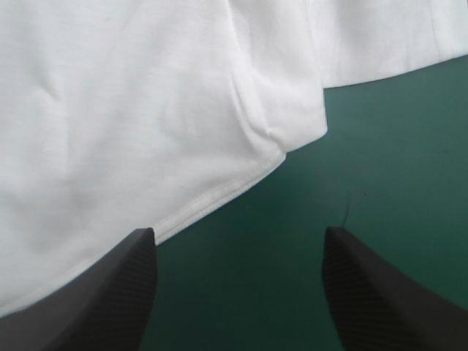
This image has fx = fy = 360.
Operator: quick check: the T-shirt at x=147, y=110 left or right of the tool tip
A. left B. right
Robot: A.
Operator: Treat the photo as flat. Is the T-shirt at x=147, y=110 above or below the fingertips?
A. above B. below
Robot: A.
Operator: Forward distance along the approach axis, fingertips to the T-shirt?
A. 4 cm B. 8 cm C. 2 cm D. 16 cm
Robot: B.
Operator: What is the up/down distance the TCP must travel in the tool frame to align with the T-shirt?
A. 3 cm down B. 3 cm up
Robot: B.
